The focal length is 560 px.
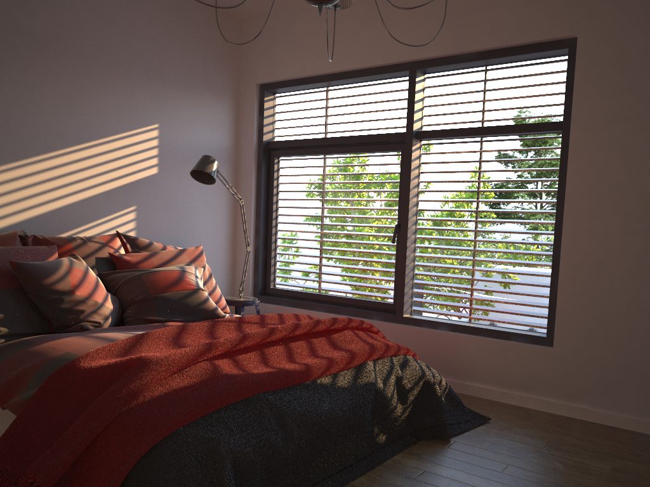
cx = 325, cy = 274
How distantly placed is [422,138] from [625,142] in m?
1.37

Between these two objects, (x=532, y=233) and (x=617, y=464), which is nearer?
(x=617, y=464)

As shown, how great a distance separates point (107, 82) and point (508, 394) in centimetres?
352

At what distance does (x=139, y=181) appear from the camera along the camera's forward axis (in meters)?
4.27

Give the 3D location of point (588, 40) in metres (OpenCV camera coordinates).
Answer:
(1.58, -1.40, 3.37)

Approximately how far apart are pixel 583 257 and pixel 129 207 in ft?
10.4

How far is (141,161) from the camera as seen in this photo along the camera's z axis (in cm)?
428

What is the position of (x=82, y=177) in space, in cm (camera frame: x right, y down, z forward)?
(-168, -68, 390)

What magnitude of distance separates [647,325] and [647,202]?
71 centimetres

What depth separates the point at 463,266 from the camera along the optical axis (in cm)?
408

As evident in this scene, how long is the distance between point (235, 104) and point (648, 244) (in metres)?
3.47

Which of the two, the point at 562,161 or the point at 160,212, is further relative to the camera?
the point at 160,212

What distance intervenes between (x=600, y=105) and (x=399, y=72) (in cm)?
146

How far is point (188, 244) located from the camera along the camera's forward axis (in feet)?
15.5

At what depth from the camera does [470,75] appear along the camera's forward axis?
3984 millimetres

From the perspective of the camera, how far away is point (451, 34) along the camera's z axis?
12.7 ft

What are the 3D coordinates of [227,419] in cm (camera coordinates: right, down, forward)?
(-35, 53, 204)

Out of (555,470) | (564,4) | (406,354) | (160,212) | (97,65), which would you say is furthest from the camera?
(160,212)

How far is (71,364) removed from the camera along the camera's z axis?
2248mm

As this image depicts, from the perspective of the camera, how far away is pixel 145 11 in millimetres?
4193

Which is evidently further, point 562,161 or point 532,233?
point 532,233

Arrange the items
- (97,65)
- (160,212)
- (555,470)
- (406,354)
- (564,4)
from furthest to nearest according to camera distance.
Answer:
(160,212), (97,65), (564,4), (406,354), (555,470)

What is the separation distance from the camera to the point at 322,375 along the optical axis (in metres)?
2.56
